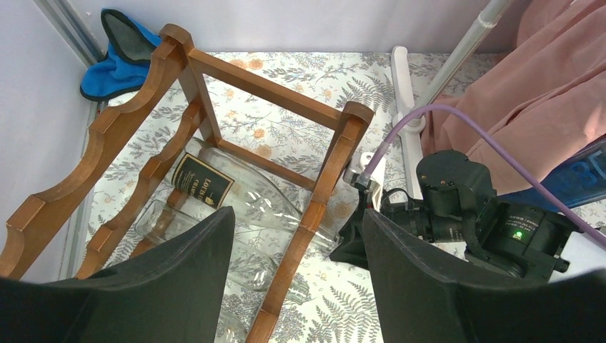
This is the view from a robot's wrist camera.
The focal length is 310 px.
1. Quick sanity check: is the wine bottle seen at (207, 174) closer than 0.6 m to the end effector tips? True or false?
true
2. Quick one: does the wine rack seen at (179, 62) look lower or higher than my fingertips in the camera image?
higher
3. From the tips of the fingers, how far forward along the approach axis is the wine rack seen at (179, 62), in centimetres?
around 22.4 cm
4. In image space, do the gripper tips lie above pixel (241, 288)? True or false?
true
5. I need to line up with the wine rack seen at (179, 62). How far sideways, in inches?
left 5.2 in
